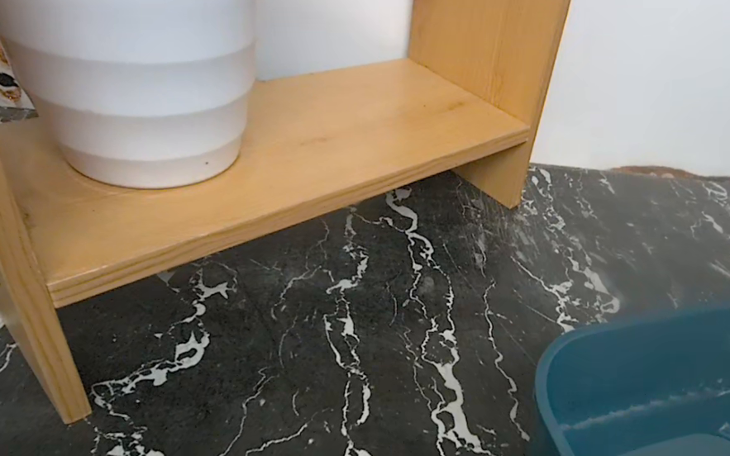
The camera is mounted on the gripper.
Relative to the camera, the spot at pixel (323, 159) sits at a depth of 378 mm.
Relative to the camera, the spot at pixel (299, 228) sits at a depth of 443 mm.
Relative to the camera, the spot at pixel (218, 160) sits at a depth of 336 mm.
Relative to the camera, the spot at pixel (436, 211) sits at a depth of 478 mm.
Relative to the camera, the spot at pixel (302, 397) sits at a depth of 313 mm.
